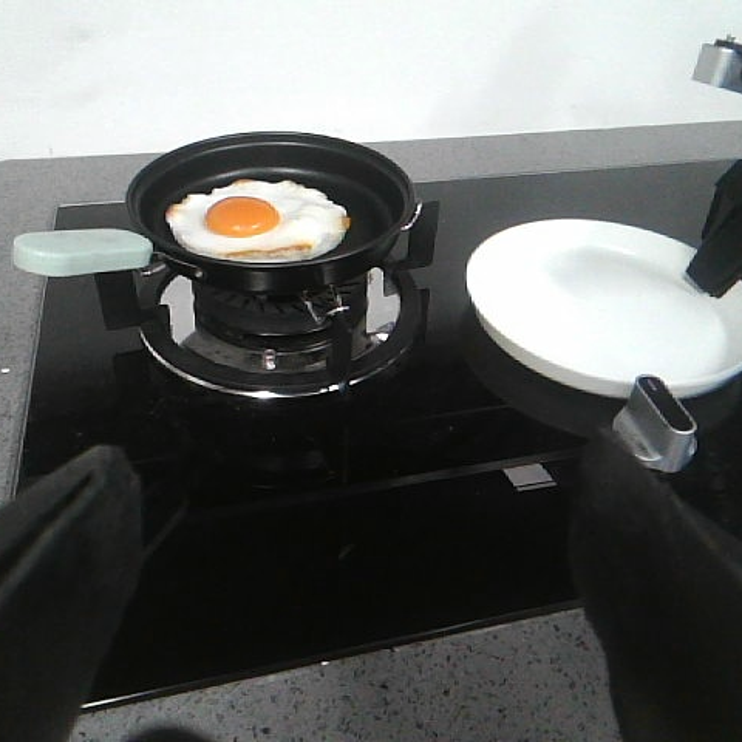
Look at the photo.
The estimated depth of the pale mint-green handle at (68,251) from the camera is 330 mm.
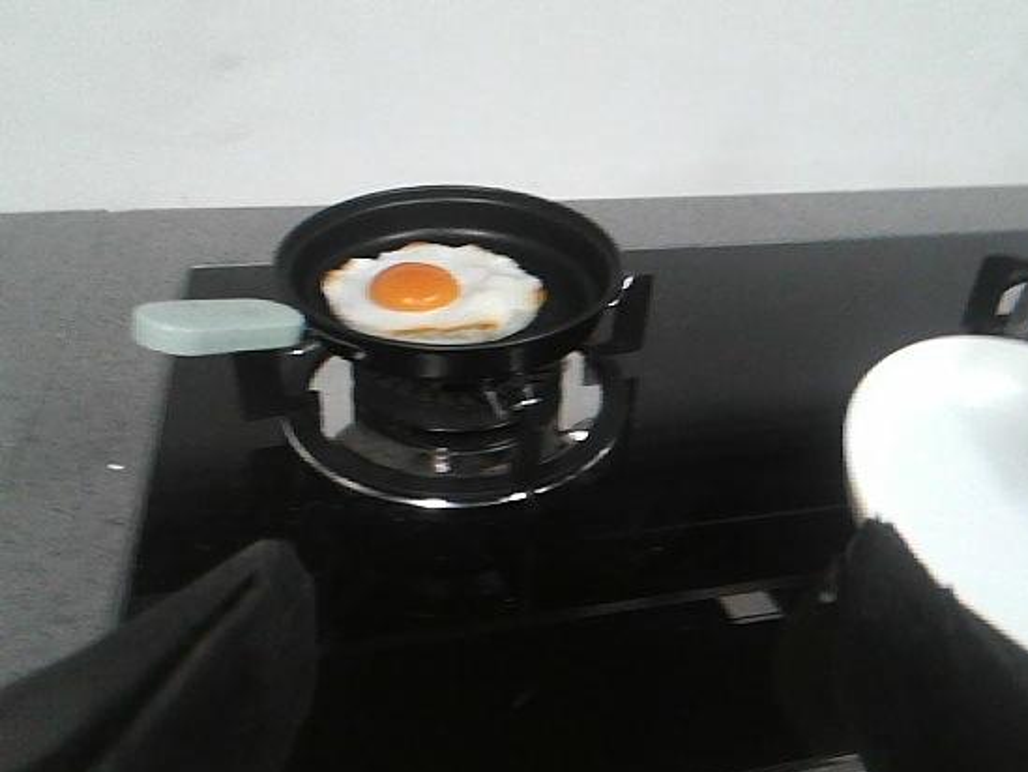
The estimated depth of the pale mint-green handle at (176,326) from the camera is 323 mm.
